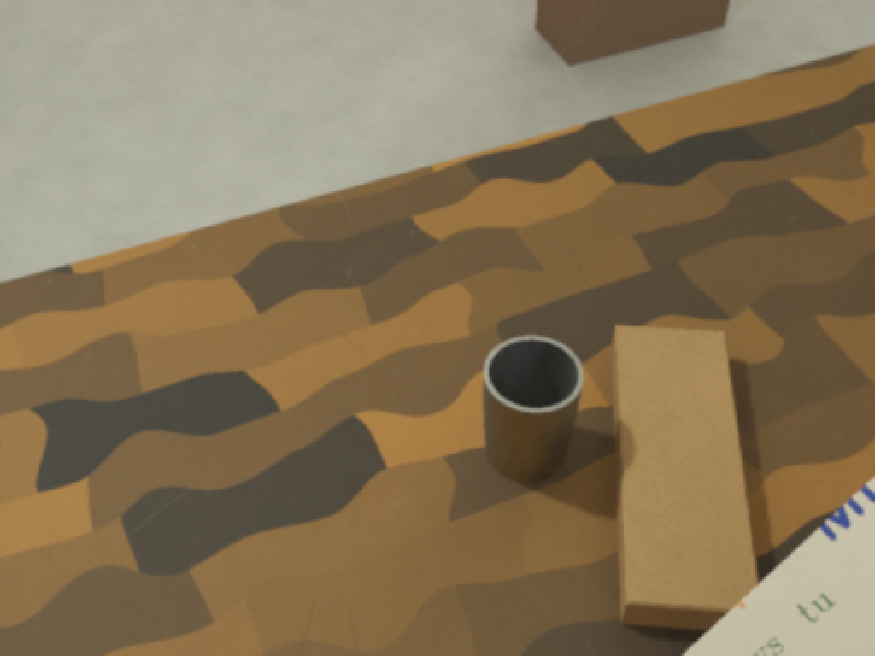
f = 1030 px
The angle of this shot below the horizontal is 48°.
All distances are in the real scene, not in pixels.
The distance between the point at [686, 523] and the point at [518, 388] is 7.5 centimeters.
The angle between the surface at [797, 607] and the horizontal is 47°.
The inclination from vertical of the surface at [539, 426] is 1°.
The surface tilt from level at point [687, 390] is 0°.
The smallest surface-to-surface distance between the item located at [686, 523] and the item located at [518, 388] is 1.7 centimeters.
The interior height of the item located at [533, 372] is 3.8 centimeters.
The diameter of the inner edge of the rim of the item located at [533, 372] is 3.0 centimeters.
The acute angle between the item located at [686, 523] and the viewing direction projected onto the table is 5°.
